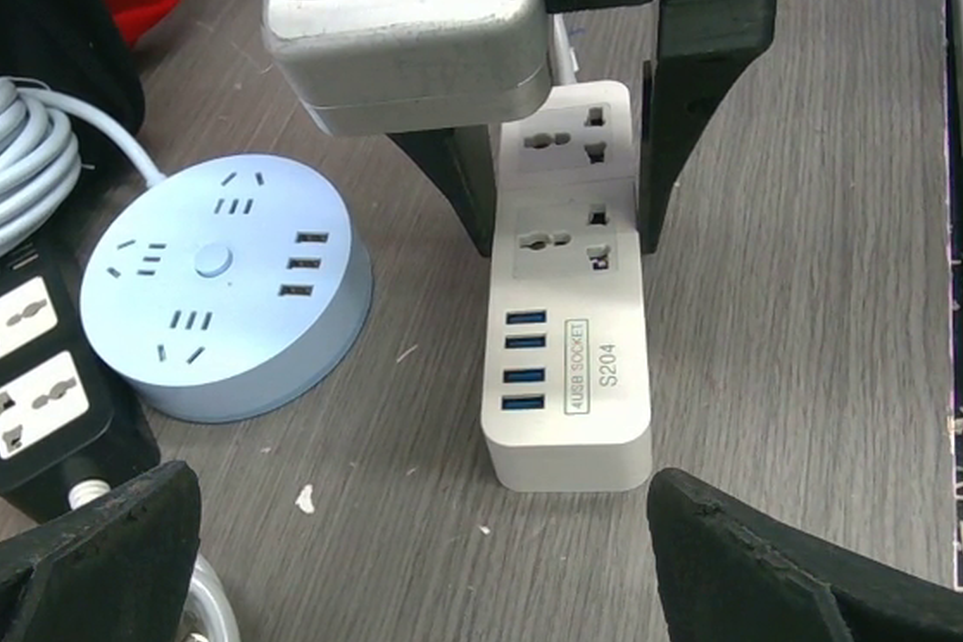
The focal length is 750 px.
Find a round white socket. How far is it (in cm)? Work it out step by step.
Position in the image: (225, 287)
Endpoints: (98, 354), (353, 227)
Apparent size = sqrt((353 - 98)**2 + (354 - 227)**2) = 285 px
Physical size ~ 10.3 cm
Distance from the camera = focal length * physical size / apparent size = 750 * 10.3 / 285 = 27.1 cm
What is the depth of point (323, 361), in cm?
27.2
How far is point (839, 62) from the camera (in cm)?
30.6
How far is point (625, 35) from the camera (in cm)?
34.7
